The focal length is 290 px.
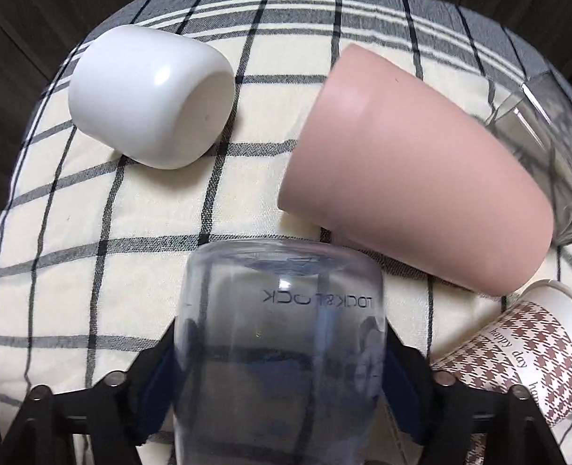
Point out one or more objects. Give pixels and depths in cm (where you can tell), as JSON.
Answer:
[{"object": "clear plastic cup", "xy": [280, 345]}, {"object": "white cup", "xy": [153, 96], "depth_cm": 9.5}, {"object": "patterned paper cup", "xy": [529, 359]}, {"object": "pink cup", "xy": [416, 185], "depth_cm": 7.8}, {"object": "clear glass", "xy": [567, 166]}]

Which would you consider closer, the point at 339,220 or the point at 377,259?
the point at 339,220

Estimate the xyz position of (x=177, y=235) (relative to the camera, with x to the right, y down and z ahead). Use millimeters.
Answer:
(-54, 1, 138)

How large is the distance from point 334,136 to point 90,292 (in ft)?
0.476

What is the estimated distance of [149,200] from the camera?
14.3cm

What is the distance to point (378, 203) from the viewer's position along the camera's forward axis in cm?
8.3

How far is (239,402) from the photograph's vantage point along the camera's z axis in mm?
69

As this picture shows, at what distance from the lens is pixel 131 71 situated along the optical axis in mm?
92

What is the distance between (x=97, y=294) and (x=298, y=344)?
0.120m

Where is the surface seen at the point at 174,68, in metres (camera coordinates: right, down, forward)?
(-0.043, -0.064, 0.094)

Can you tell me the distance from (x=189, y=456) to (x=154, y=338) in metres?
0.069

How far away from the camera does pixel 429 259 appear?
0.310 feet

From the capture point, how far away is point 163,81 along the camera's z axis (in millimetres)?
94

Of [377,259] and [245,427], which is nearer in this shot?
[245,427]

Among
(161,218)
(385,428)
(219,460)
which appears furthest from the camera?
(161,218)

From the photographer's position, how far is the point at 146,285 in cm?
13.2

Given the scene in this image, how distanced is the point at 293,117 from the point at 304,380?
134 millimetres

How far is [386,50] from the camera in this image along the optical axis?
16.9cm
